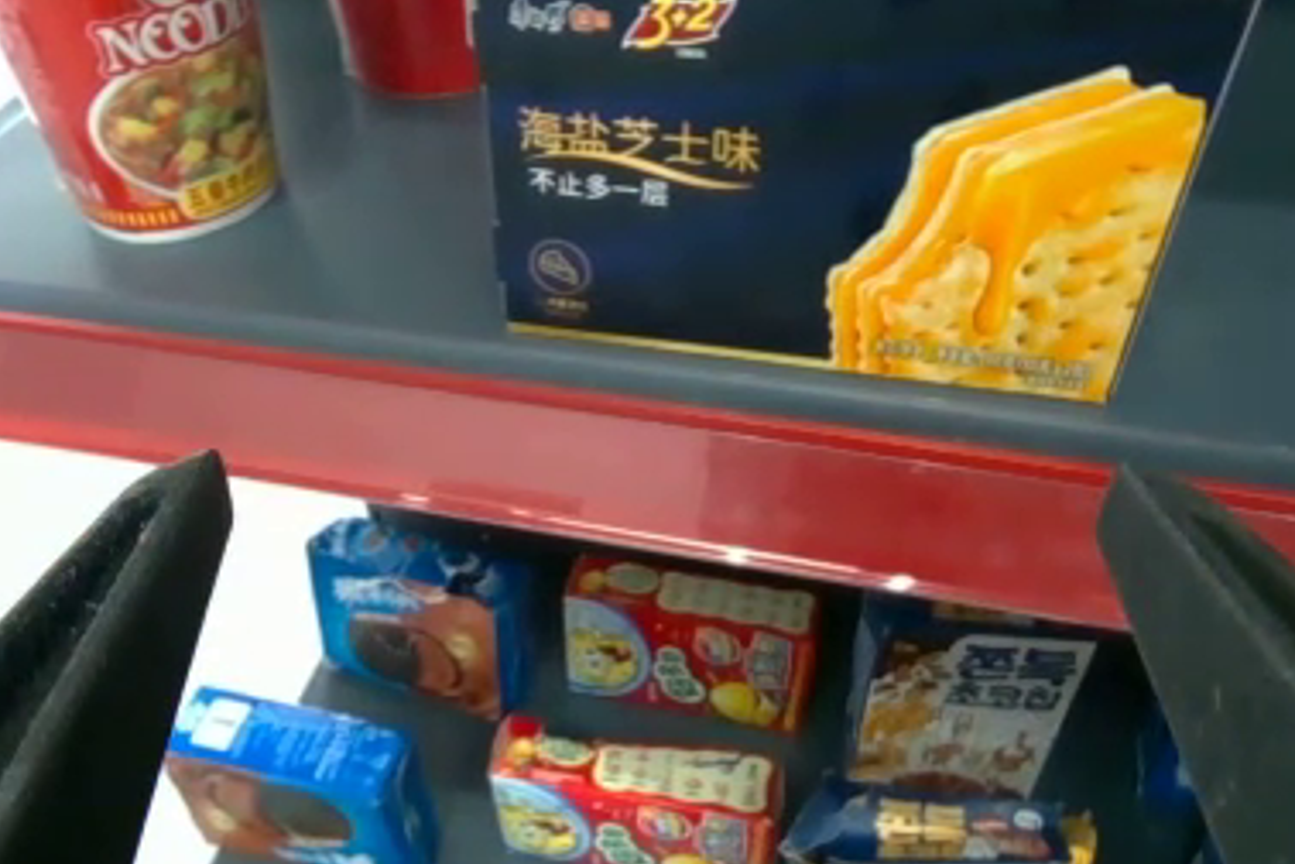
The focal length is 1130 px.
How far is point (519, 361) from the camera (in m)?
0.296
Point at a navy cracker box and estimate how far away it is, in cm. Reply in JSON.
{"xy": [854, 132], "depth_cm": 24.5}
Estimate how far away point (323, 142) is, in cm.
37.9
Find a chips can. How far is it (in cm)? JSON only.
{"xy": [114, 1], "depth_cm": 29.0}
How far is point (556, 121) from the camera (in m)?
0.261
